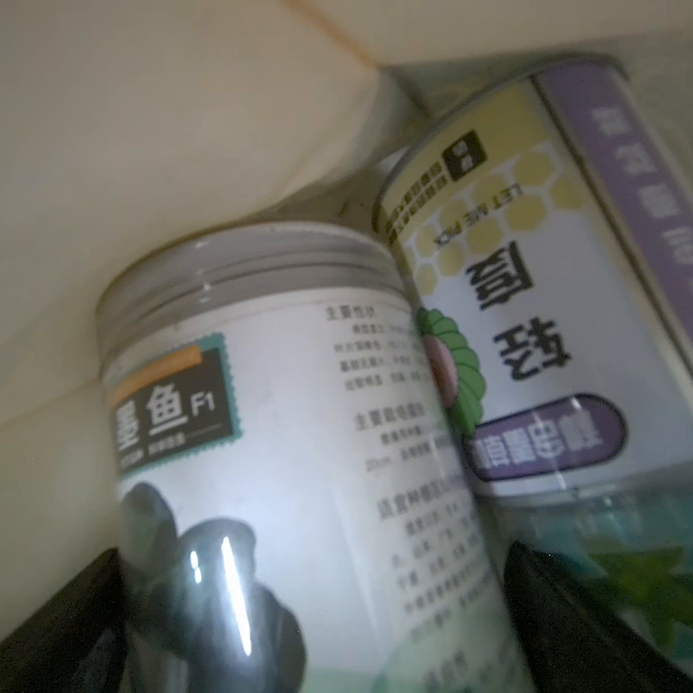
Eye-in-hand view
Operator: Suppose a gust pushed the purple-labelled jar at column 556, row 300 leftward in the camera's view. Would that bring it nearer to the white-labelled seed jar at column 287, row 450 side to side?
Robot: Yes.
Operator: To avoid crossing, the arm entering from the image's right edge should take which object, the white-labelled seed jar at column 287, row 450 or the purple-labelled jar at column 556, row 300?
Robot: The purple-labelled jar.
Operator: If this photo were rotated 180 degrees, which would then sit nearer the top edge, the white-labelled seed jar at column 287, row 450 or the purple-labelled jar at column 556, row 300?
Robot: The white-labelled seed jar.
